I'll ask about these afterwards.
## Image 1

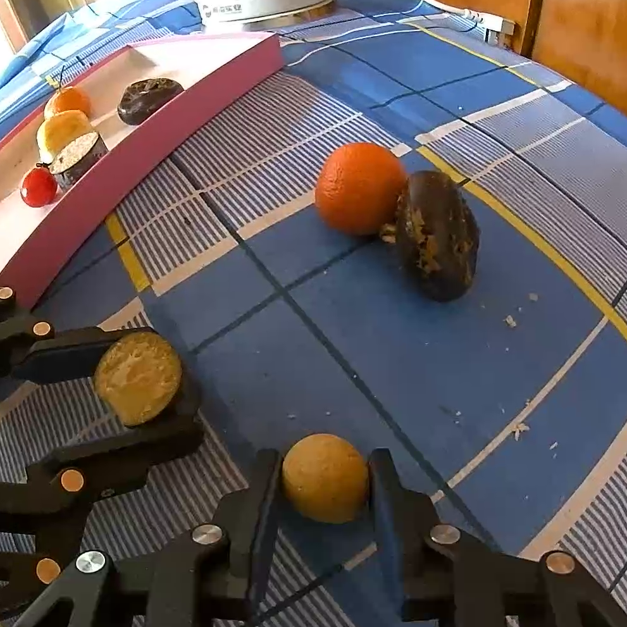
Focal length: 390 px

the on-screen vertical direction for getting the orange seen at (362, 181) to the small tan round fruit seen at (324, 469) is down
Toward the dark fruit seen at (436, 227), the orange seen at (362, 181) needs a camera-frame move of 2.2 centimetres right, 2.4 centimetres down and 1.9 centimetres back.
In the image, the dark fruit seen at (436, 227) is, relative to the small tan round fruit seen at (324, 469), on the right.
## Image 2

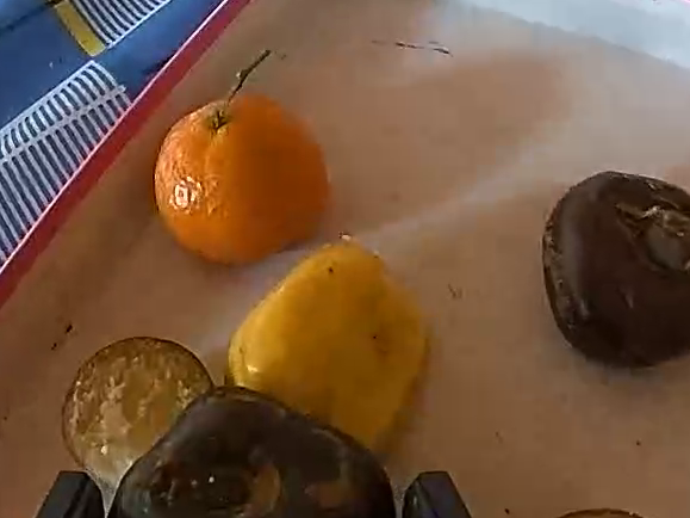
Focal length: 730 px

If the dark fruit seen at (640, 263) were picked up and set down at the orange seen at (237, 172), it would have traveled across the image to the left.
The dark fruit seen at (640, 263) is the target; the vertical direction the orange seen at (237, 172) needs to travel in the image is down.
